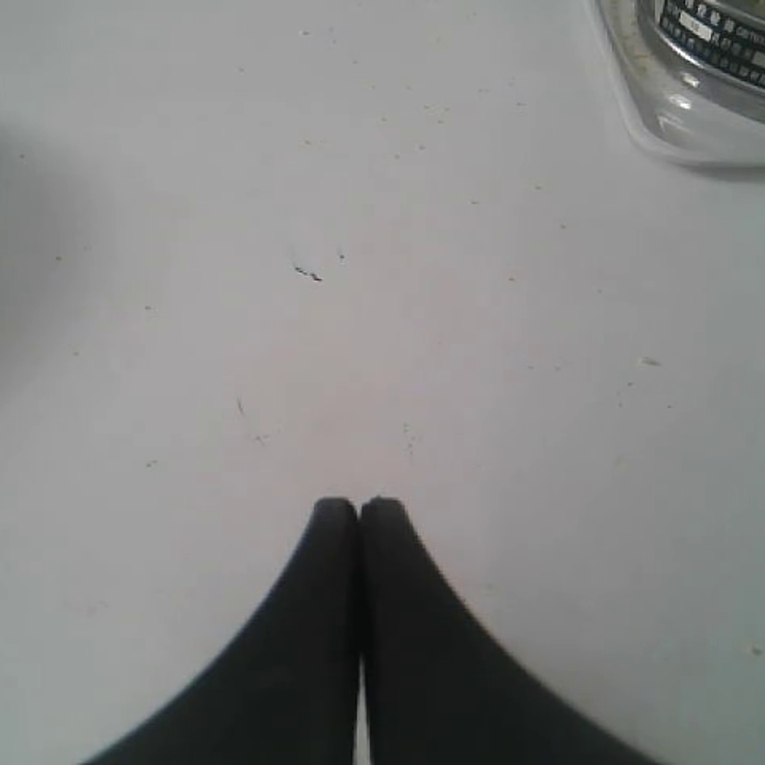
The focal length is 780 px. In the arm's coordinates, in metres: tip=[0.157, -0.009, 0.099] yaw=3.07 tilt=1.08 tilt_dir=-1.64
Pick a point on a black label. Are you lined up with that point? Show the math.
Black label: pixel (754, 56)
Going straight down, the gripper lands at: (349, 750)
Offset right in the picture ≈ 0.176 m
Offset up in the picture ≈ 0.272 m
Picture right, in the arm's axes = (cos(yaw), sin(yaw)) = (cos(3.07), sin(3.07)) = (-0.997, 0.072)
Picture up, in the arm's axes = (-sin(yaw), cos(yaw)) = (-0.072, -0.997)
Move = offset right * picture right + offset up * picture up = 0.176 * (-0.997, 0.072) + 0.272 * (-0.072, -0.997) = (-0.195, -0.259) m
New position = tip + move = (0.157, -0.009) + (-0.195, -0.259) = (-0.038, -0.268) m
Length of the move = sqrt((-0.195)^2 + (-0.259)^2) = 0.324 m
Lined up (within 0.02 m)? 0.324 >= 0.02, so no
